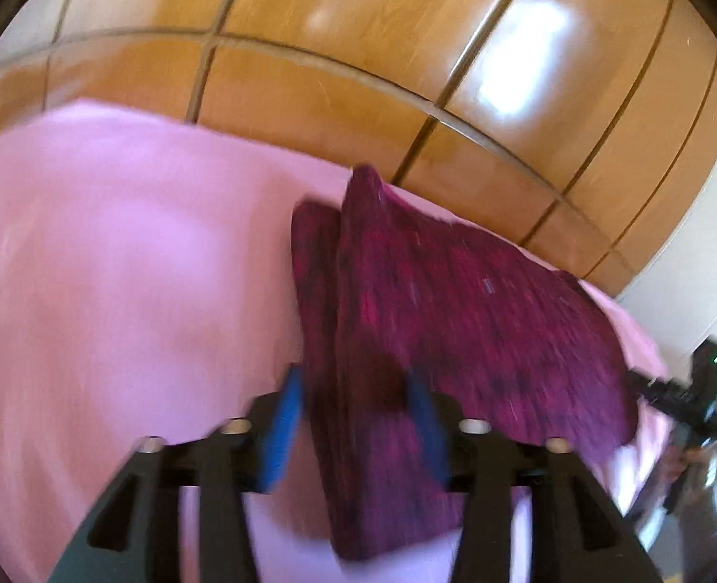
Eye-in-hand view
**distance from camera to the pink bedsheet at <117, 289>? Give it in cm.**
Approximately 13.7 centimeters

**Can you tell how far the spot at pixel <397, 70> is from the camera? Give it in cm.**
Approximately 34.7 centimeters

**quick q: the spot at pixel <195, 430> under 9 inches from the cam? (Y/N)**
Y

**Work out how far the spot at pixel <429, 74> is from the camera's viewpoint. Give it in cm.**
Approximately 35.1 centimeters

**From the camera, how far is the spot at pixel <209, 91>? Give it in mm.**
Approximately 330 millimeters

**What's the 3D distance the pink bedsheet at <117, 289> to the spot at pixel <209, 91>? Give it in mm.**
Approximately 369 millimeters

